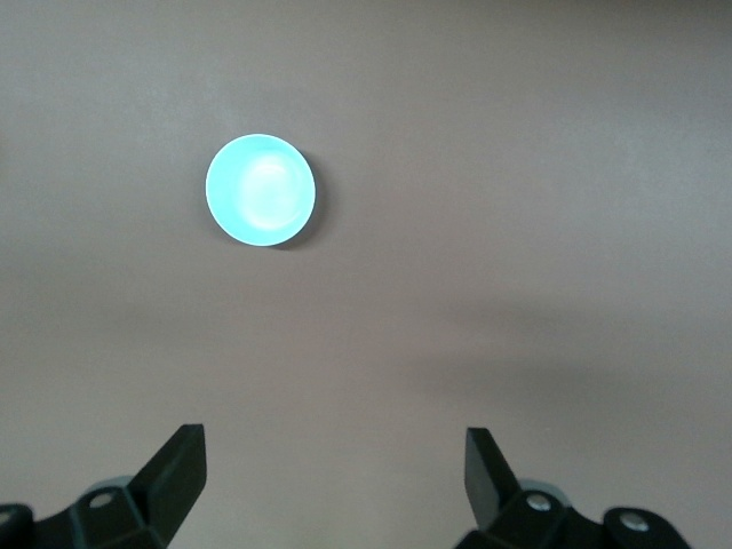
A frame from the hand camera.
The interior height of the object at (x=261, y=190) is 3 cm.
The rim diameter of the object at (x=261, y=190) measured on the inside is 11 cm.
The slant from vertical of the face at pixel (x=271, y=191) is 89°.
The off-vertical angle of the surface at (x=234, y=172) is 52°.
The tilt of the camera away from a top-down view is 11°.
